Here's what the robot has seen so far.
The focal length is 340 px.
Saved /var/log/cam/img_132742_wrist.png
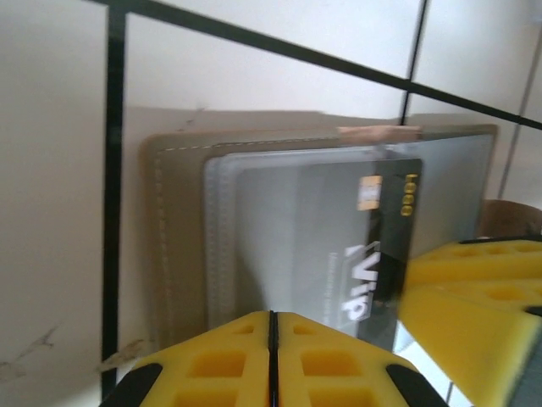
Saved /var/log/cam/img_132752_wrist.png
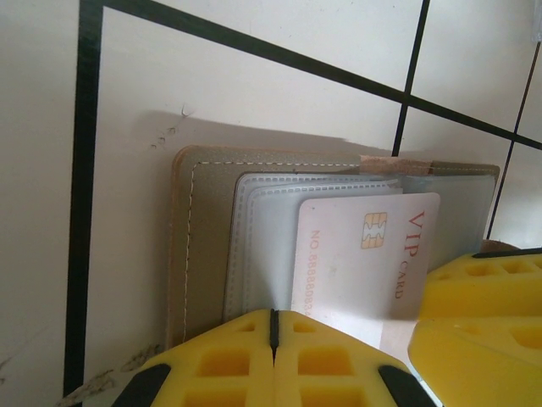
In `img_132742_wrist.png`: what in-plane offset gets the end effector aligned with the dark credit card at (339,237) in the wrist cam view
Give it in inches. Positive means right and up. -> 0.8, 0.6
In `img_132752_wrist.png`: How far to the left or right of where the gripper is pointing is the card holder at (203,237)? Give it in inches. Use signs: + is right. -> -0.7
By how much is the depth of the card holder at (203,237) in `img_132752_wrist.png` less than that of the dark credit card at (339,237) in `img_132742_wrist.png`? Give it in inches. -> 1.1
